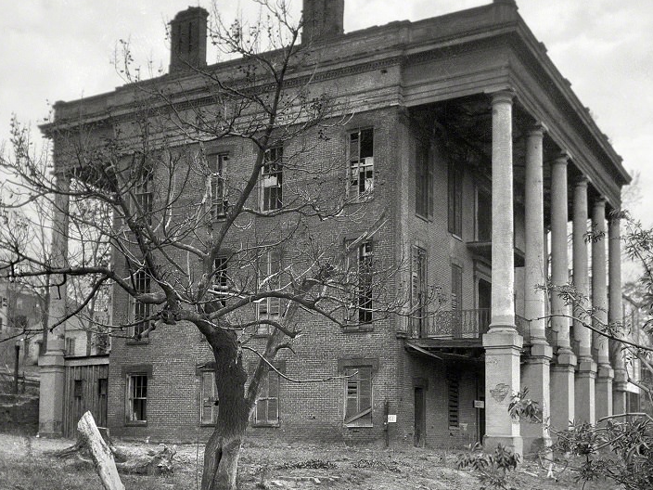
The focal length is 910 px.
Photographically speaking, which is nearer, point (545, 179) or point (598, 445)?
point (598, 445)

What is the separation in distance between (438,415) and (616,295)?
518 inches

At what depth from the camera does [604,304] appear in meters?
39.3

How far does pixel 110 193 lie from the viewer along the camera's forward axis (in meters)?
14.7

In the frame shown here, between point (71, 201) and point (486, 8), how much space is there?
16846 mm

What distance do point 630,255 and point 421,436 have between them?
849 inches

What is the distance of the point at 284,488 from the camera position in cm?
1779

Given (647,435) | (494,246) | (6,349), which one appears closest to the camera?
(647,435)

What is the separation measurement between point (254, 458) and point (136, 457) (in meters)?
2.97

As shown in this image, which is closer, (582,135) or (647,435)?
(647,435)

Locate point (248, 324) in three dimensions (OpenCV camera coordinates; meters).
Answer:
(-1.14, 1.16, 13.29)

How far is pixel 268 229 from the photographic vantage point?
101 ft

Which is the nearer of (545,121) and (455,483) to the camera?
(455,483)

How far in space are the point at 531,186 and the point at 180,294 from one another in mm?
20367

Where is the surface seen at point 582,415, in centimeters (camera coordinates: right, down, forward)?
(982, 654, 3488)

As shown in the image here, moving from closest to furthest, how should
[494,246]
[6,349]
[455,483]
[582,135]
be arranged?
1. [455,483]
2. [494,246]
3. [582,135]
4. [6,349]

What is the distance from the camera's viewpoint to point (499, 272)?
2773 cm

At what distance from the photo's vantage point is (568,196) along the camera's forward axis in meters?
42.0

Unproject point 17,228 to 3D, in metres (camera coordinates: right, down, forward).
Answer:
(-4.73, -0.25, 13.93)

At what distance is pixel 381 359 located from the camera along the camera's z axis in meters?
28.6

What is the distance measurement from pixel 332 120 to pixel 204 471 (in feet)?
59.1

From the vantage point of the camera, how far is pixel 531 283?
102 ft

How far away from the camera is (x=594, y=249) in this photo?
4084cm
